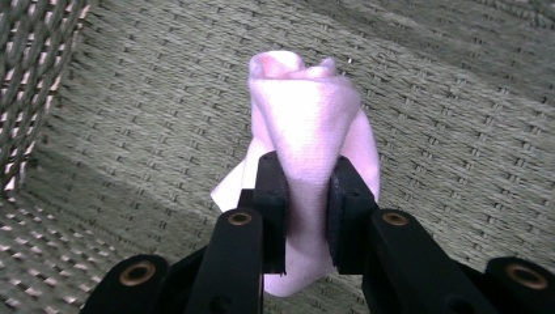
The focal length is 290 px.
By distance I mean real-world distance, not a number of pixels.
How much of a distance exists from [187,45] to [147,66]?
0.034 metres

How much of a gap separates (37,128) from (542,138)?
347mm

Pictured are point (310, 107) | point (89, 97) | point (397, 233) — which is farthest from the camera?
point (89, 97)

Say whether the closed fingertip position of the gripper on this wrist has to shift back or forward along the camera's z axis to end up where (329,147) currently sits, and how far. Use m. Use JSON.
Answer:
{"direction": "back", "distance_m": 0.022}

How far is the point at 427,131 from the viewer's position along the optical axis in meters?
0.188

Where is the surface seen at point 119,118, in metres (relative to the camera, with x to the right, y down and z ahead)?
(-0.115, -0.028, 0.207)

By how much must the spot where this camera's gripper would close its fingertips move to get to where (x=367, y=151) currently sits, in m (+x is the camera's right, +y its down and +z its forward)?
(0.029, -0.009, 0.008)

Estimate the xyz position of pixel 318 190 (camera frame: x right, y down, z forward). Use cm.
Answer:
(1.3, 1.1, 9.1)

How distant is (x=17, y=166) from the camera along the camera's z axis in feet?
0.675

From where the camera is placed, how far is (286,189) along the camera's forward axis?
83mm

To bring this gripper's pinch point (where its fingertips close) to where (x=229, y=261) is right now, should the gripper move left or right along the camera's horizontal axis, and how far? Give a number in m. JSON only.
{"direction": "left", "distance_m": 0.018}

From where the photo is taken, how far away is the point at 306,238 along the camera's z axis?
95mm

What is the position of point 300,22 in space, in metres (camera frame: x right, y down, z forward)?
(0.016, -0.091, 0.194)

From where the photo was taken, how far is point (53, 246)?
17.9cm

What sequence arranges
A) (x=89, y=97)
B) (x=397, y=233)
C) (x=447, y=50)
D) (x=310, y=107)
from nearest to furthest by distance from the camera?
(x=397, y=233)
(x=310, y=107)
(x=447, y=50)
(x=89, y=97)

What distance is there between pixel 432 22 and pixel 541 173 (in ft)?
0.393

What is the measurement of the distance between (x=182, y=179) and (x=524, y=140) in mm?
230

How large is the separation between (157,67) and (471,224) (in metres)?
0.242

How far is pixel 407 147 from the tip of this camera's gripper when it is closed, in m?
0.111

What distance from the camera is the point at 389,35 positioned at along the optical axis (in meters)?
0.188

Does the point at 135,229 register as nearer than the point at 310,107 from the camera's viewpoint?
No

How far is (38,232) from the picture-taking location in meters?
0.184

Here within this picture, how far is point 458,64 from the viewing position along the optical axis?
184mm

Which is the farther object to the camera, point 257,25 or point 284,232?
point 257,25

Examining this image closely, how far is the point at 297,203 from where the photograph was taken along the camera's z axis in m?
0.093

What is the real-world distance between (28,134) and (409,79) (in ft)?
0.881

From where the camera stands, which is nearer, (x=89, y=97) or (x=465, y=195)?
(x=465, y=195)
